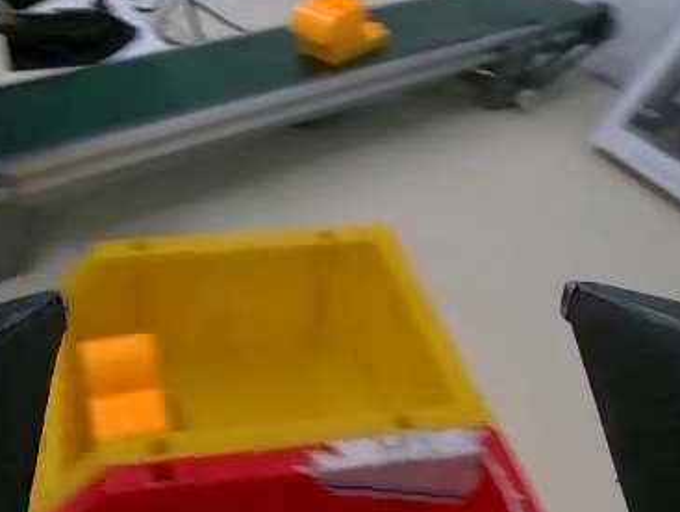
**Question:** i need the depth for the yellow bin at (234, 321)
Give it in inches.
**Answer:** ~13.9 in

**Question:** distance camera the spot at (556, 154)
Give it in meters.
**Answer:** ~0.628 m

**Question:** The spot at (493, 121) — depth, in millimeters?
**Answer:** ~652 mm

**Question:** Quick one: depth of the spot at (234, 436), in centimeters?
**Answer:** ~23.8 cm

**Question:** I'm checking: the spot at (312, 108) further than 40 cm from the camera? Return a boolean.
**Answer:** true

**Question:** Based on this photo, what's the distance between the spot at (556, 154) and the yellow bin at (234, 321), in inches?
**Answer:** ~14.8 in

